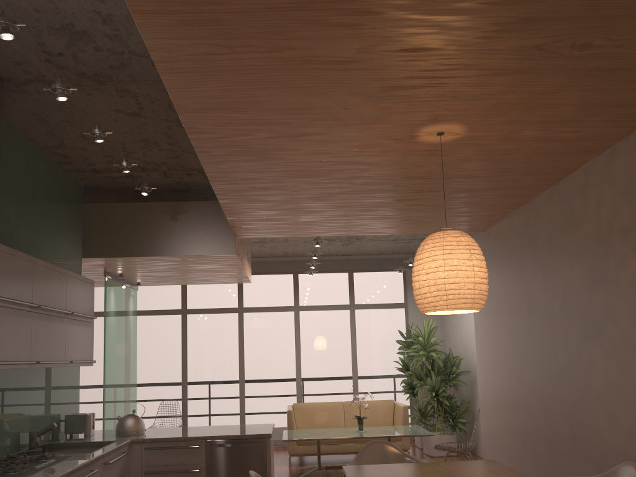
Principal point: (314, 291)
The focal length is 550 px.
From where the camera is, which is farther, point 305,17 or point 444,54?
point 444,54

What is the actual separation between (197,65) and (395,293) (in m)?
8.11

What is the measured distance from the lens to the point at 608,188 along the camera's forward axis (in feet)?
11.5

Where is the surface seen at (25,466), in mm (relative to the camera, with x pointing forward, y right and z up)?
(3410, -1794, -1089)

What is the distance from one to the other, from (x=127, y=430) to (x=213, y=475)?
2.91 ft

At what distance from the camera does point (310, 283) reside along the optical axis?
1009cm

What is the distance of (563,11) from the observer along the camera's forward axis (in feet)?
6.72

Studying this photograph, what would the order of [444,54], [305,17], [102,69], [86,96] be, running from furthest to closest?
[86,96] > [102,69] > [444,54] > [305,17]

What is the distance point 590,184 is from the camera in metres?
3.69

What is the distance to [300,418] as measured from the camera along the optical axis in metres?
8.57

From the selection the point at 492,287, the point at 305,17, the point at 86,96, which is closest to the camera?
the point at 305,17

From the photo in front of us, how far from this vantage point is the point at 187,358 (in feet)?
32.3

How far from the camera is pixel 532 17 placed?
81.9 inches

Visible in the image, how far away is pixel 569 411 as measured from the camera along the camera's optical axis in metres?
4.06

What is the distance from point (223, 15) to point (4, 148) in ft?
9.47

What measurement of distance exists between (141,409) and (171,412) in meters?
0.52

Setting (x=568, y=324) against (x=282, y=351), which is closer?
(x=568, y=324)

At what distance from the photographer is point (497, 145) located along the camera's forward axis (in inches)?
132

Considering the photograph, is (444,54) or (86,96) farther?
(86,96)

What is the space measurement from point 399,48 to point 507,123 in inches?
42.2

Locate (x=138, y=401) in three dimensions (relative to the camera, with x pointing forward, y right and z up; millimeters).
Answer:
(9719, -3119, -1946)

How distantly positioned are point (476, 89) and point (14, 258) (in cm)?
289

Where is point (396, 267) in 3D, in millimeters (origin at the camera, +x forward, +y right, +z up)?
(10149, 1529, 451)
